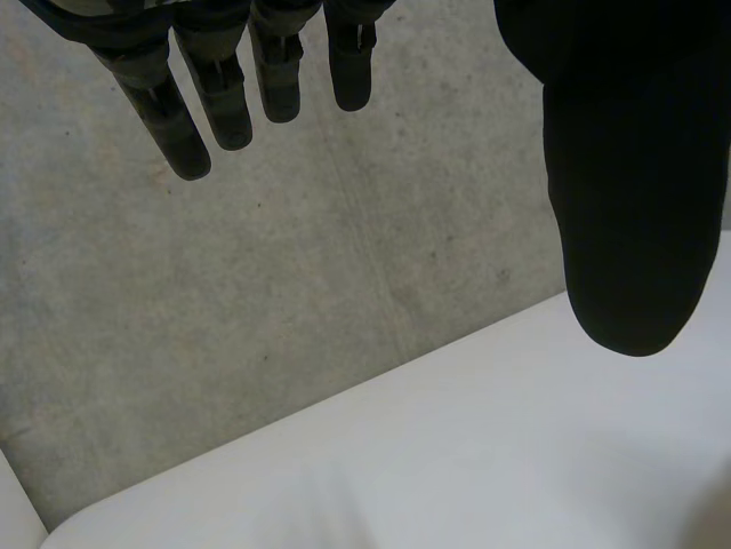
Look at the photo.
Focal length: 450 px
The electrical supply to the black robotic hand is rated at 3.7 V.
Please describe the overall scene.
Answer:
Black fingers of a robotic hand extend into view from the top, with a broad, dark, rounded shape on the right. Beyond them is a mottled grey surface resembling concrete, and a smooth white surface occupies the lower part of the photo.
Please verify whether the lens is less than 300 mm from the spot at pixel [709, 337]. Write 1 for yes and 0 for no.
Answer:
0
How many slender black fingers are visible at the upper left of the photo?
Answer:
There are four slender black fingers at the upper left.
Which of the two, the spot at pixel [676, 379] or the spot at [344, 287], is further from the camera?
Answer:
The spot at [344, 287]
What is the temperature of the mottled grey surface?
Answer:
The photo cannot show this.
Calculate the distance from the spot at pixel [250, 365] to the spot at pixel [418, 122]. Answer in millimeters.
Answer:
456 mm
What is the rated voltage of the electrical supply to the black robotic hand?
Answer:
The electrical supply to the black robotic hand is rated at 3.7 V.
